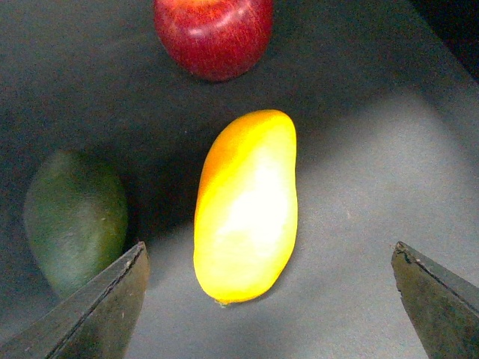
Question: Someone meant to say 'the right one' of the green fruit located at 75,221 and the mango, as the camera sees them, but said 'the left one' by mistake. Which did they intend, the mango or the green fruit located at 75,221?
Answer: The mango.

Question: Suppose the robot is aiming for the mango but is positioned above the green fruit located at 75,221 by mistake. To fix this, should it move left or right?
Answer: Right.

